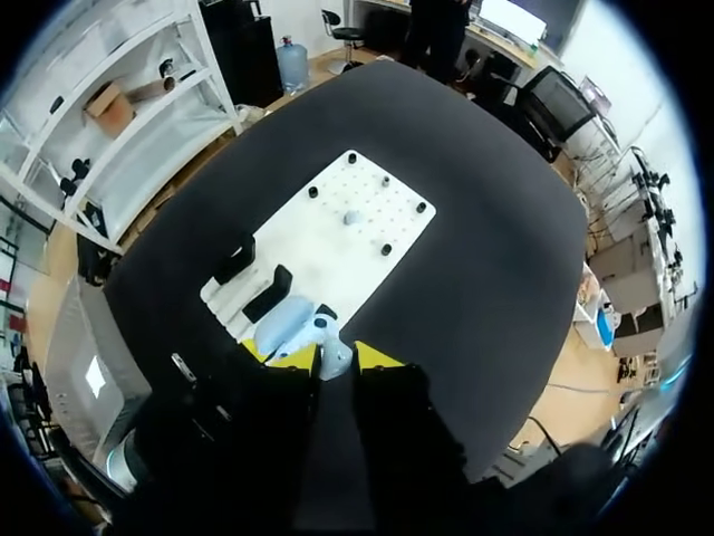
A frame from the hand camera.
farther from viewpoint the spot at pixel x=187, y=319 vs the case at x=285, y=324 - The spot at pixel x=187, y=319
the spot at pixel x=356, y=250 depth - 28 cm
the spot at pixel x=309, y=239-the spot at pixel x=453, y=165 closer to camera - The spot at pixel x=309, y=239
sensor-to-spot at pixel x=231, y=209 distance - 30 cm
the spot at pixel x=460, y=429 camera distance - 22 cm
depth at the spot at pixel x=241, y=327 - 25 cm
